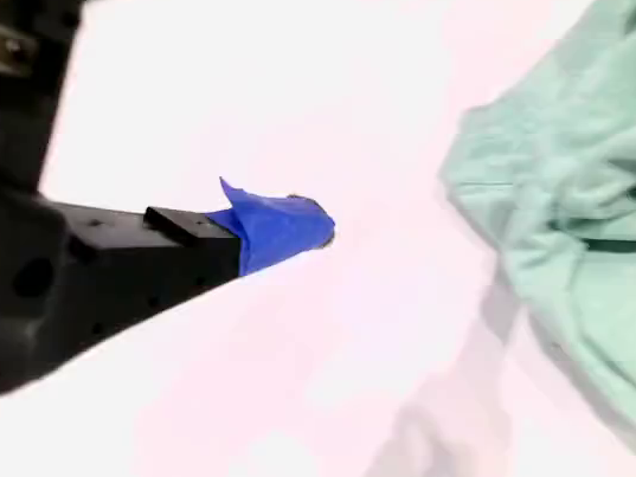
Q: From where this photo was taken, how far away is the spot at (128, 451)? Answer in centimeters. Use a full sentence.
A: The spot at (128, 451) sits 30.2 cm from the camera.
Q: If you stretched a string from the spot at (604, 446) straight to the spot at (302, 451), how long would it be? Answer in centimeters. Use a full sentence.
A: Measured point to point, the spot at (604, 446) and the spot at (302, 451) are 11.8 cm apart.
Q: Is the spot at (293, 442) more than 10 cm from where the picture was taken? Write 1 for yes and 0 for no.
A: 1
